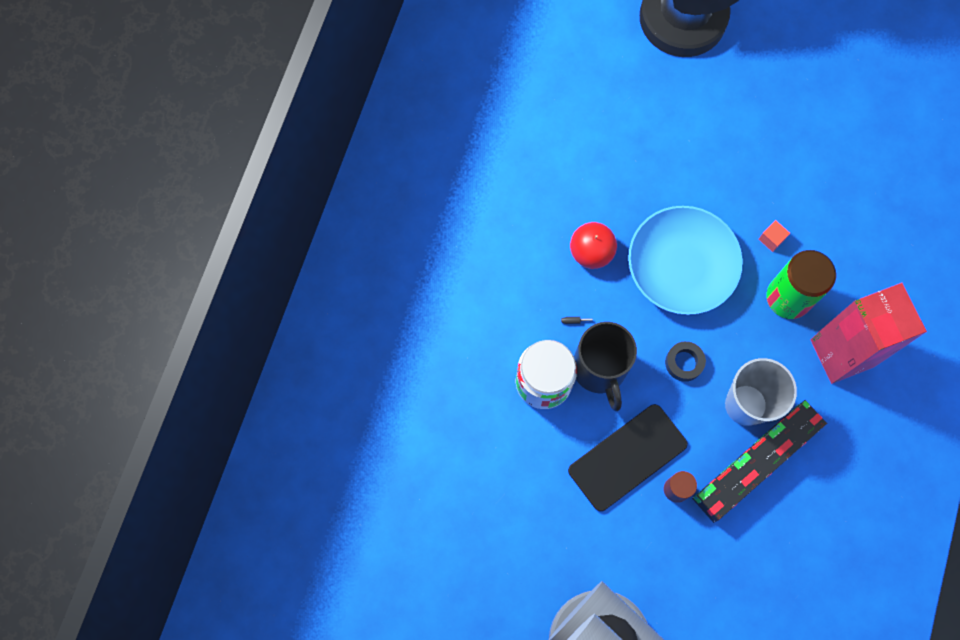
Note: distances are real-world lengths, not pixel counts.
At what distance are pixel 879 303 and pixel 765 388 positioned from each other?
0.712 feet

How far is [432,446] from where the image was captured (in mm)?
1637

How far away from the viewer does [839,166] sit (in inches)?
69.09

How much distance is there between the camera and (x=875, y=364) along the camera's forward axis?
5.385 ft

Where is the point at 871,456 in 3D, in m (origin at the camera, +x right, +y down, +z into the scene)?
(0.543, 0.189, 1.642)

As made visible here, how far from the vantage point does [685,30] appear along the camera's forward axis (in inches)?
69.72

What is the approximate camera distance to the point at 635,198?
5.700 feet

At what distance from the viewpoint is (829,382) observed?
1.67 metres

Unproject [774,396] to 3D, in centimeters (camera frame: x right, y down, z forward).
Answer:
(40.3, 10.5, 162.2)

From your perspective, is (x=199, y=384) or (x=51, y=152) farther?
(x=51, y=152)

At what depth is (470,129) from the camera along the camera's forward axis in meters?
1.76

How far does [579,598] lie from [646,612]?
100mm

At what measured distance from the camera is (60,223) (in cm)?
248.2

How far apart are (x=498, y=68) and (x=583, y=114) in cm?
14.7

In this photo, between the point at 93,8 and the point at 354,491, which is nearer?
the point at 354,491

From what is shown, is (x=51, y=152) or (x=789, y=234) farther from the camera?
(x=51, y=152)

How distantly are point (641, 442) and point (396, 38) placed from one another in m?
0.71
